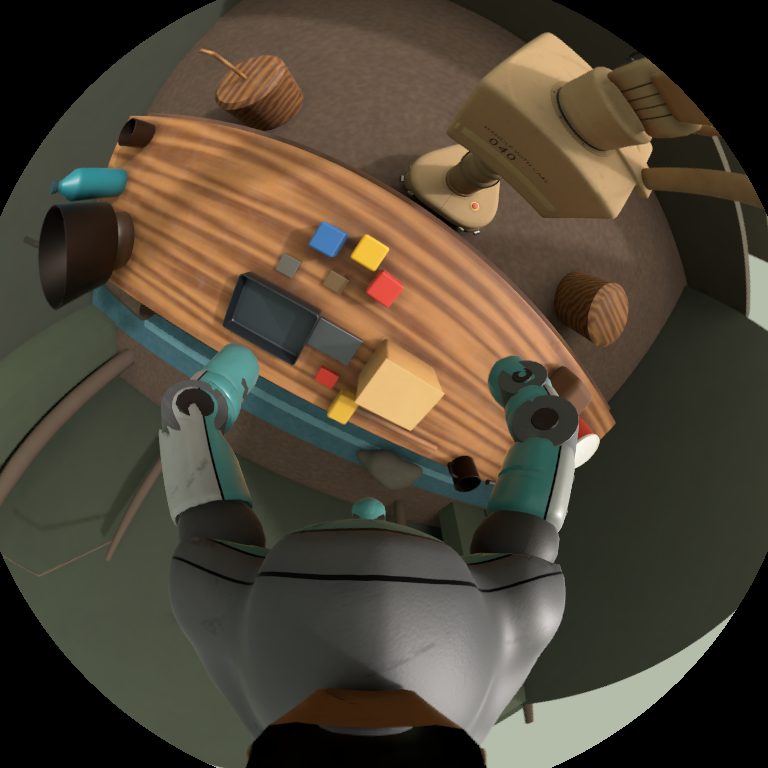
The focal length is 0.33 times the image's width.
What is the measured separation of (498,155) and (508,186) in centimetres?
111.3

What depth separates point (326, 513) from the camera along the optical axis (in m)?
2.320

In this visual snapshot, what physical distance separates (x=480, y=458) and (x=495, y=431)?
0.135 metres

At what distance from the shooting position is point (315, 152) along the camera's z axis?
1.394 ft

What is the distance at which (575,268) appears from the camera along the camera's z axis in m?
1.315

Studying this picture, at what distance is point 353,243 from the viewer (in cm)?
49.6

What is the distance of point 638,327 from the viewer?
150.6 centimetres

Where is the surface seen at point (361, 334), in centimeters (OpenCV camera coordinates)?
(-5.5, -12.2, 61.1)

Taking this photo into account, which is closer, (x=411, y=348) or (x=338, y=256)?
(x=338, y=256)

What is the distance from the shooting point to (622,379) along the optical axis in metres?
1.812

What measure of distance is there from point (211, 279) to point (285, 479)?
2.299m

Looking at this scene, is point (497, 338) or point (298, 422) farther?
point (298, 422)

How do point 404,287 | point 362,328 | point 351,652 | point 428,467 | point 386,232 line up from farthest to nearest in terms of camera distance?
point 428,467
point 362,328
point 404,287
point 386,232
point 351,652

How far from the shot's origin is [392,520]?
271.3 cm

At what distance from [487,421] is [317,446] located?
5.451ft

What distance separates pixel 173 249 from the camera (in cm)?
45.1

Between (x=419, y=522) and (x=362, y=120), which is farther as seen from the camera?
(x=419, y=522)

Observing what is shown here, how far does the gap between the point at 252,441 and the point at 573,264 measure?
9.988ft

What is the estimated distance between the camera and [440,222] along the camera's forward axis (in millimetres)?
534

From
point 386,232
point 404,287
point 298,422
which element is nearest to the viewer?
point 386,232

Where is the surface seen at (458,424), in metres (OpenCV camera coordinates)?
(0.236, 0.128, 0.768)

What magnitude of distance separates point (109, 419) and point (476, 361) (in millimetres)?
2994

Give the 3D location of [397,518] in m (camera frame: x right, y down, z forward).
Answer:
(0.141, 1.407, 2.384)
